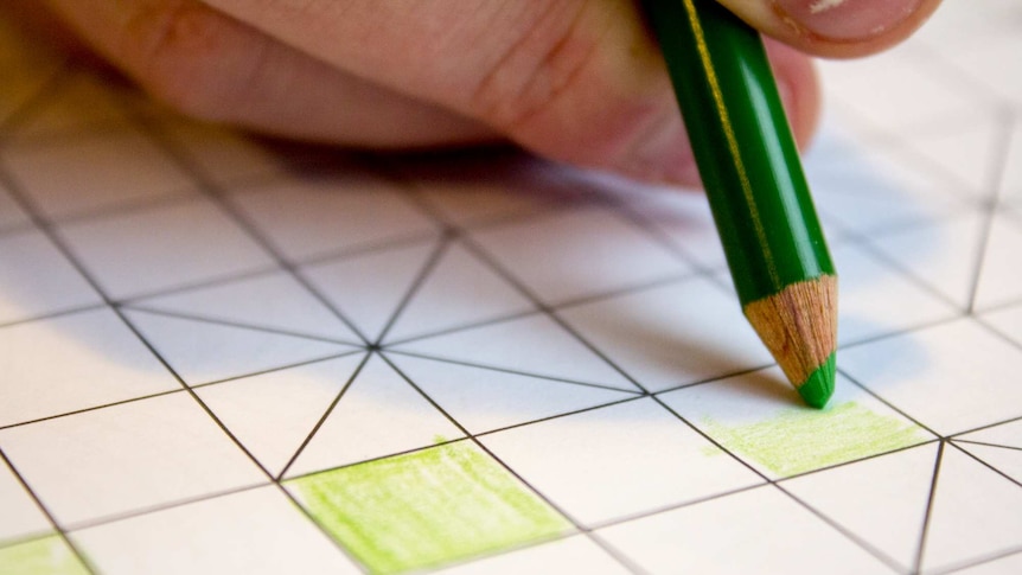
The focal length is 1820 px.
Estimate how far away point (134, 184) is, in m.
0.171
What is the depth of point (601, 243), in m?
0.167
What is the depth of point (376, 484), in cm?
13.3
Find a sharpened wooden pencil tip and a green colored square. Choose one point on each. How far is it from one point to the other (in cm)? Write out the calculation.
Sharpened wooden pencil tip: pixel (802, 333), depth: about 14.1 cm
Green colored square: pixel (426, 508), depth: about 13.2 cm
Offset across the image: about 3.1 cm
Depth offset = 14.1 - 13.2 = 0.9 cm
Straight-line distance = sqrt(offset across the image^2 + depth offset^2) = sqrt(3.1^2 + 0.9^2) = 3.2 cm
